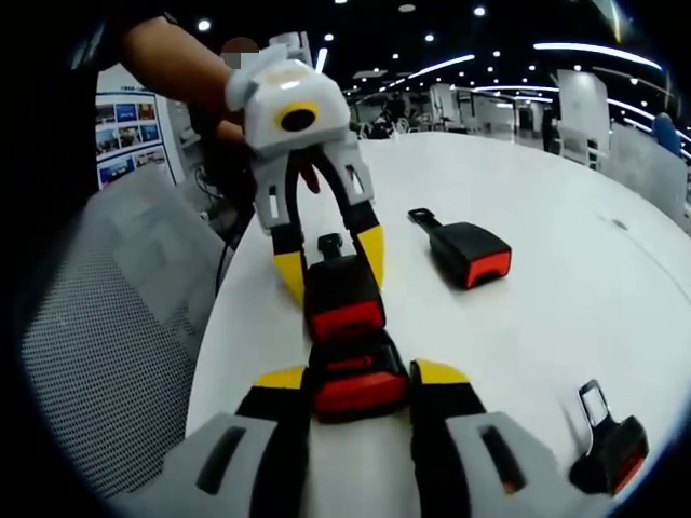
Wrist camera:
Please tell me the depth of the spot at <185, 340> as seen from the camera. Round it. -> It's 0.16 m away.
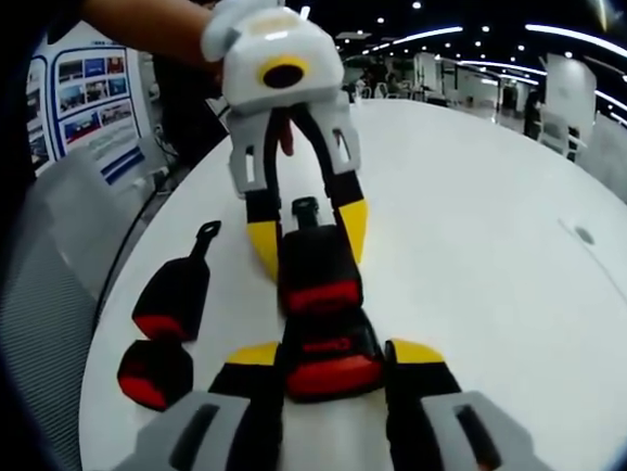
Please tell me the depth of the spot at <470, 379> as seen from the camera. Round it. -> It's 0.09 m away.
